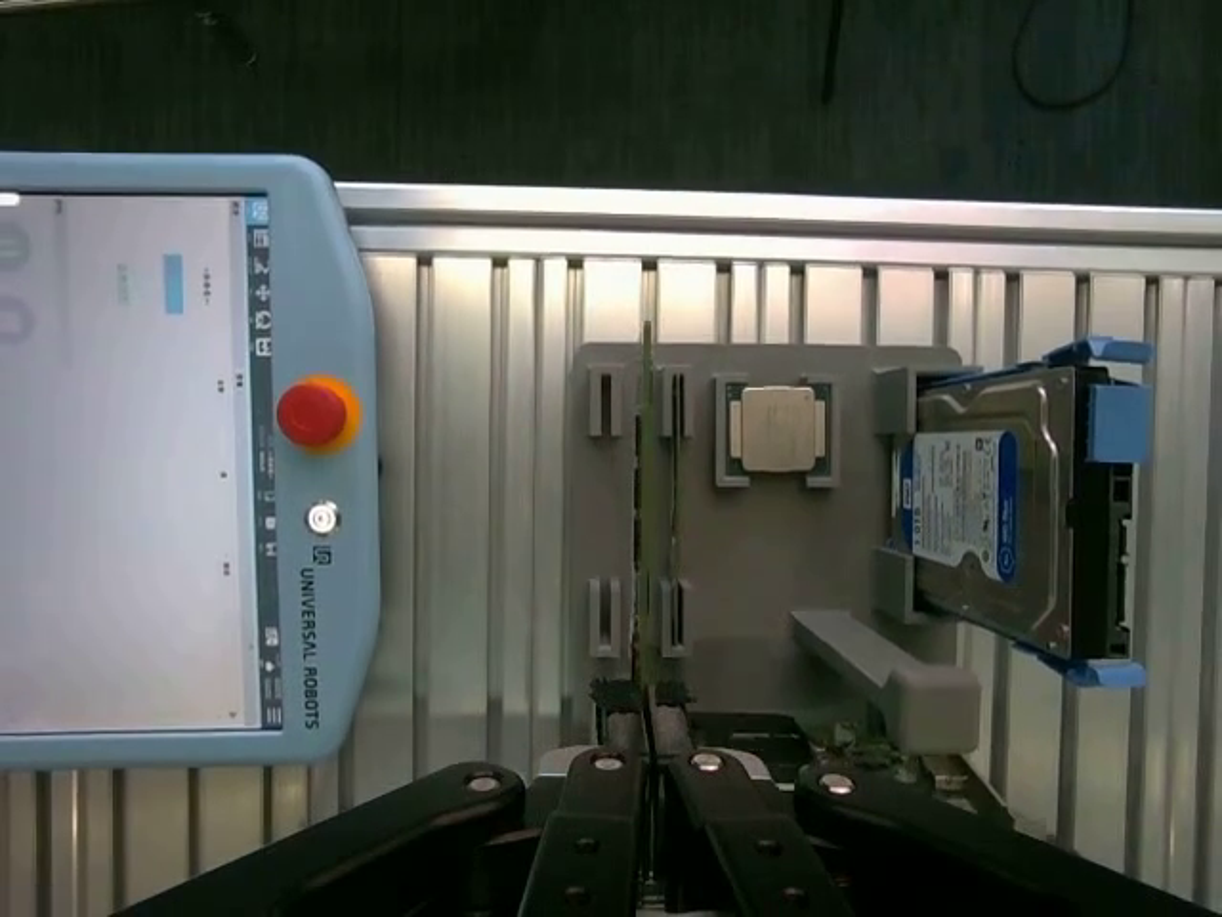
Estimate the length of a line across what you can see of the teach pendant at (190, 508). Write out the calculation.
Actual size ≈ 29.6 cm
Edge pixels: (190, 155), (190, 767)
Apparent size = 767 − 155 = 612 px
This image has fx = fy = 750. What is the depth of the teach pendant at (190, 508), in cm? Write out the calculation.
Distance = focal length × actual size / apparent size = 750 × 29.6 / 612 = 36.3 cm
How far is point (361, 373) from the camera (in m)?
0.361
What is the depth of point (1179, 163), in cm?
132.0
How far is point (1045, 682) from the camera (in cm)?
41.7
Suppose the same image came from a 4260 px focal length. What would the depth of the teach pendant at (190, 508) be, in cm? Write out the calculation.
Distance = focal length × actual size / apparent size = 4260 × 29.6 / 612 = 206.0 cm
